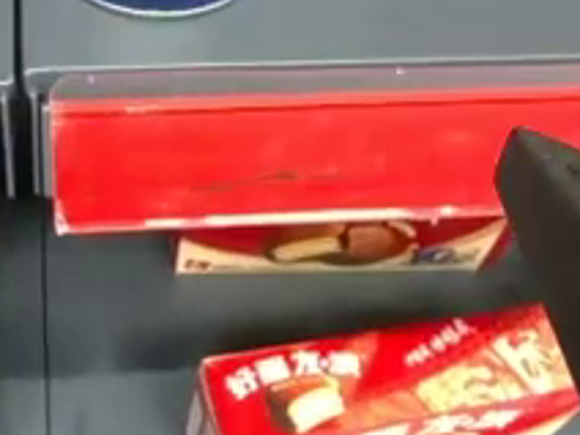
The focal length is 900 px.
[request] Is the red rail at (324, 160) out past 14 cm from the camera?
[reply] yes
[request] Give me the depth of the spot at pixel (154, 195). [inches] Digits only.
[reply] 10.0
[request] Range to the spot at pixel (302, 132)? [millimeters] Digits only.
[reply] 255
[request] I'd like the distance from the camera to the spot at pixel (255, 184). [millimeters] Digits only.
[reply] 261
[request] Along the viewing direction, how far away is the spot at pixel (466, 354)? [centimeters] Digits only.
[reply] 55.1
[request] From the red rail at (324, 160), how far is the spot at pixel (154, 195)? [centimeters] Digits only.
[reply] 4.9
